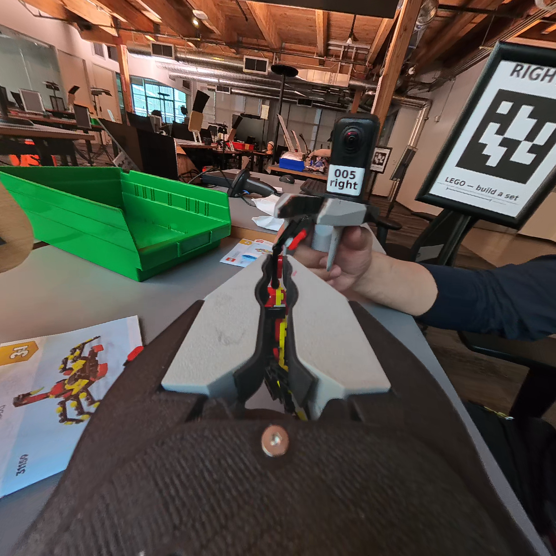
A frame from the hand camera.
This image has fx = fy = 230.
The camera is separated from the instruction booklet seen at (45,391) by 174 millimetres.
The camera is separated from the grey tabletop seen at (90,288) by 293 millimetres.
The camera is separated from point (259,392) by 203 millimetres.
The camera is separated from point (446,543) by 38 millimetres.
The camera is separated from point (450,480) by 45 millimetres.
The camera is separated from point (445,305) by 342 millimetres.
